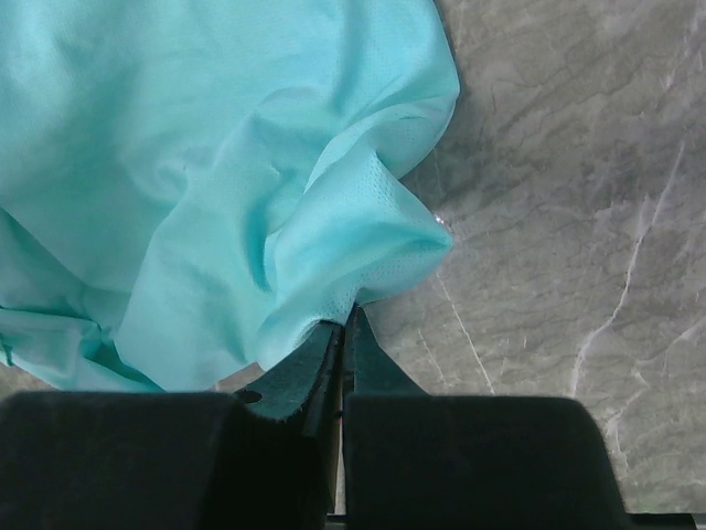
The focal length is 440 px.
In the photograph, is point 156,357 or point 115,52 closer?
point 115,52

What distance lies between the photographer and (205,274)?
0.752ft

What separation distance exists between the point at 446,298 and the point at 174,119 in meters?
0.160

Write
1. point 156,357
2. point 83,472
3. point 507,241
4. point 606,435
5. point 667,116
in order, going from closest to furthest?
1. point 83,472
2. point 667,116
3. point 507,241
4. point 606,435
5. point 156,357

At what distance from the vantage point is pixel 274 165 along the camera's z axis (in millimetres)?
199

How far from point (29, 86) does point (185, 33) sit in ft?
0.287

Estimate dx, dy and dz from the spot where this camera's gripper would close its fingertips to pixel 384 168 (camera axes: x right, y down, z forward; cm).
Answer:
(1.3, -5.2, 0.6)

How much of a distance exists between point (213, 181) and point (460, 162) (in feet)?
0.379

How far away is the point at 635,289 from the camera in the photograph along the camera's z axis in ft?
0.610

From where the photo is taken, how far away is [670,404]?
7.99 inches

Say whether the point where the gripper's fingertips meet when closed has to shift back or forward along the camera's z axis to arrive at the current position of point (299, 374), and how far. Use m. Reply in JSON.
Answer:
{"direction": "back", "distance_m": 0.062}

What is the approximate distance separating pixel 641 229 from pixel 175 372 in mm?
253

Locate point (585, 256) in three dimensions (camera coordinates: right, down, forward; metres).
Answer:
(0.097, -0.003, 0.187)

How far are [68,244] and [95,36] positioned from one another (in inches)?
4.85

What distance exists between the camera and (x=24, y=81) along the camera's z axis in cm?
21.0

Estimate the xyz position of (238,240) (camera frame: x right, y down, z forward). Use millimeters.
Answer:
(-60, -11, 213)

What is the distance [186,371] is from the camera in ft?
0.839

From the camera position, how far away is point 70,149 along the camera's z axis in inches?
8.98

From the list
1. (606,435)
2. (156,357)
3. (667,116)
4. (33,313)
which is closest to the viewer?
(667,116)

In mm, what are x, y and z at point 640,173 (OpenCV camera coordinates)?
(109, -35, 167)

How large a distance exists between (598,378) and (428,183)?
12.5 centimetres

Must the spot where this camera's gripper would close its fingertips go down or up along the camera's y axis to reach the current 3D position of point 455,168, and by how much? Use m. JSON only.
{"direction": "up", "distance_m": 0.059}

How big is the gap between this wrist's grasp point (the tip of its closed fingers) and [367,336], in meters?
0.036

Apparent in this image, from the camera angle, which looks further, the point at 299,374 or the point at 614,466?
the point at 614,466

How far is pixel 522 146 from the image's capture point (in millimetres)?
176

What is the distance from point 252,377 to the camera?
0.277 meters

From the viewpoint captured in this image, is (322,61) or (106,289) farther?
(106,289)
